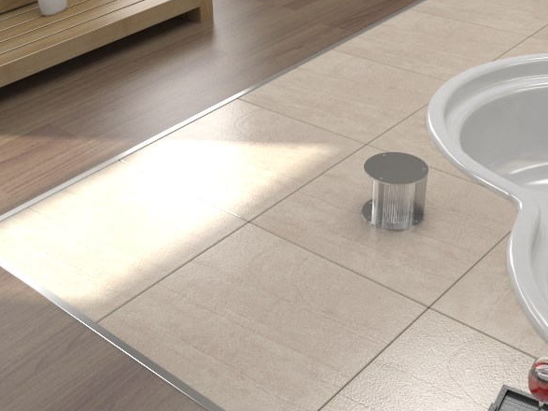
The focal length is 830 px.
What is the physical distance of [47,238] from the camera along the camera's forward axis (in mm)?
1994

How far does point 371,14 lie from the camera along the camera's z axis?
127 inches

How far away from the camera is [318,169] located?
2.25 m

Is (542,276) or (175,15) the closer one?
(542,276)

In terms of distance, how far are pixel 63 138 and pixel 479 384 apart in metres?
1.41

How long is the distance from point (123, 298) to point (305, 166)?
2.28 ft

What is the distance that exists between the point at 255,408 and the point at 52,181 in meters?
0.99

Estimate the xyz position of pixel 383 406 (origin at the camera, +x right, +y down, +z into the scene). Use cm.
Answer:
(20, 36, 155)

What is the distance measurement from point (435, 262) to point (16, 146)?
1.26 meters

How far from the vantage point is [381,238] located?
1.98 m

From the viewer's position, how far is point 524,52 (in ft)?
9.46

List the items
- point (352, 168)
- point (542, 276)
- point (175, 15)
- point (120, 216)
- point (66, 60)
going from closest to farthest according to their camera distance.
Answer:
point (542, 276)
point (120, 216)
point (352, 168)
point (66, 60)
point (175, 15)

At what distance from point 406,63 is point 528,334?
4.43ft

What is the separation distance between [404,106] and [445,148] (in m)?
0.31

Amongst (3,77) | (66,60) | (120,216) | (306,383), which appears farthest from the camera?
(66,60)

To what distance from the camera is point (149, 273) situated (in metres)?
1.88

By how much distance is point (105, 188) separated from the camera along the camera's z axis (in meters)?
2.19

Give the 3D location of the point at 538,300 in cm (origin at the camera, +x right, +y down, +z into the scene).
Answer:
(54, 19, 176)

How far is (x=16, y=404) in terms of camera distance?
154 cm

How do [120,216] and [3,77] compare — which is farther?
[3,77]

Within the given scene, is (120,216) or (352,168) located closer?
(120,216)

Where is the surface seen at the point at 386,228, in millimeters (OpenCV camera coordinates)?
(265, 54, 2011)

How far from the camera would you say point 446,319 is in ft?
5.72
